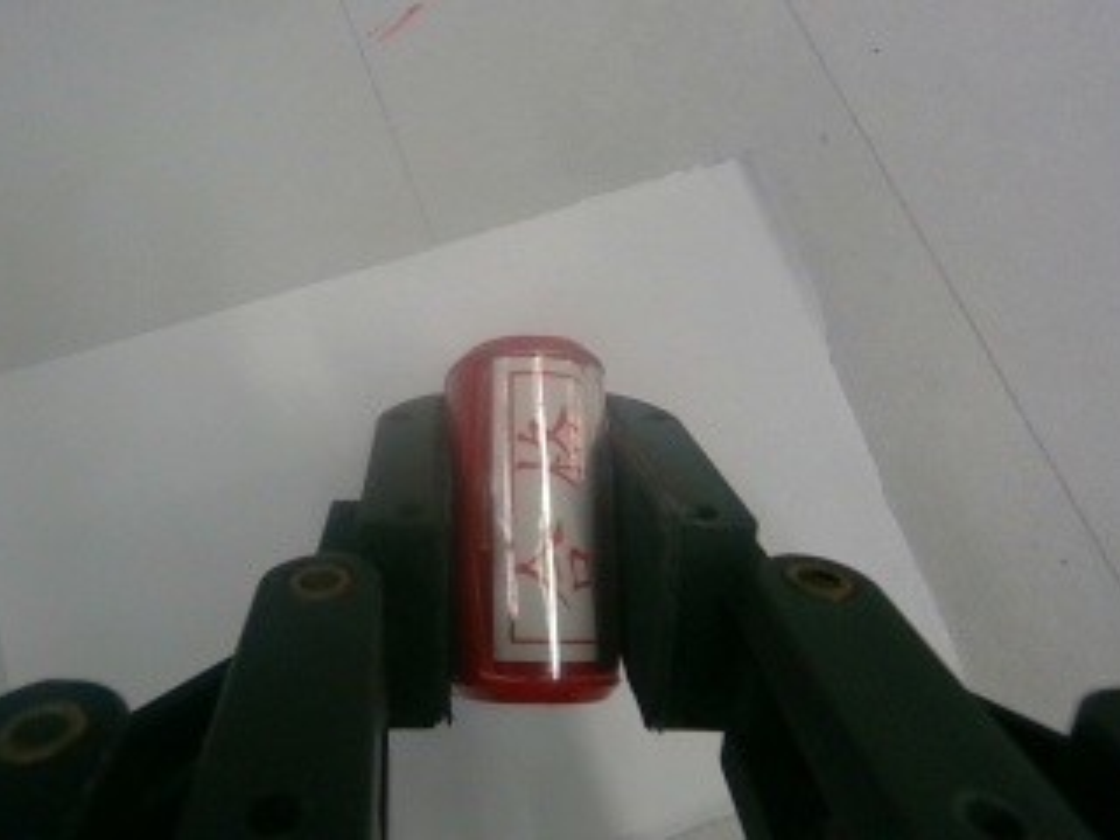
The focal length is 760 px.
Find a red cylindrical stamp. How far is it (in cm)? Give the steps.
Location: (523, 386)
Opposite edges: (524, 337), (538, 701)
Size in the image = sqrt((538 - 524)**2 + (701 - 337)**2) = 364 px
Physical size ~ 4.3 cm
Depth = focal length * physical size / size in the image = 760 * 4.3 / 364 = 9.0 cm
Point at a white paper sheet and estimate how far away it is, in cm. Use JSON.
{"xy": [169, 446], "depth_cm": 13.1}
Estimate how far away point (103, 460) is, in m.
0.131
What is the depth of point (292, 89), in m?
0.153
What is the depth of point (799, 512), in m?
0.131
